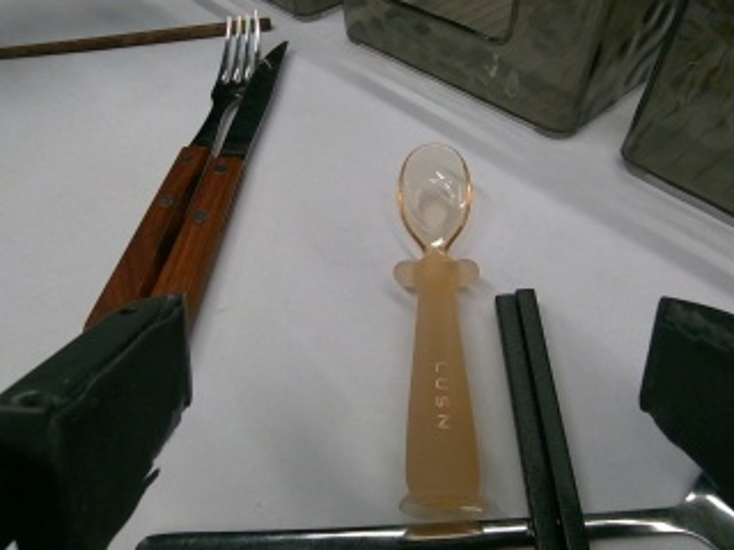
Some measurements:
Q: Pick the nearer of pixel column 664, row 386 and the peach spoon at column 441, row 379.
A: pixel column 664, row 386
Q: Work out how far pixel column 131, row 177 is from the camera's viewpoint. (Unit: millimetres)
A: 221
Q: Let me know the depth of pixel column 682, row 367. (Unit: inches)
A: 3
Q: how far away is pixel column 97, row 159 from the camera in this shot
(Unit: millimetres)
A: 232
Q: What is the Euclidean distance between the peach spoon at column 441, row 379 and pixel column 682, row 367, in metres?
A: 0.06
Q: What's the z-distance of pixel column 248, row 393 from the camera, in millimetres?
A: 149
